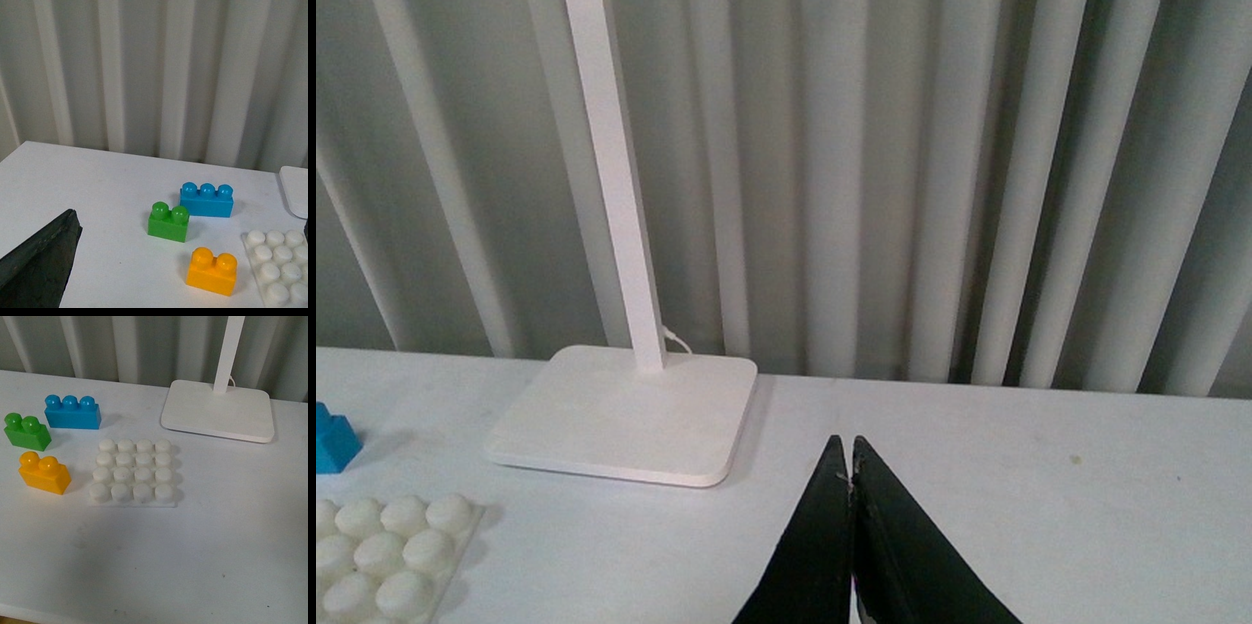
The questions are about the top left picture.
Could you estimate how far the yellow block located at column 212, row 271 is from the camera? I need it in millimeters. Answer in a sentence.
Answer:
The yellow block located at column 212, row 271 sits 363 millimeters from the camera.
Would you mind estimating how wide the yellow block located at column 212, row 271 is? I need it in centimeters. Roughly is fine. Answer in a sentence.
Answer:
In reality, the yellow block located at column 212, row 271 is 6 centimeters wide.
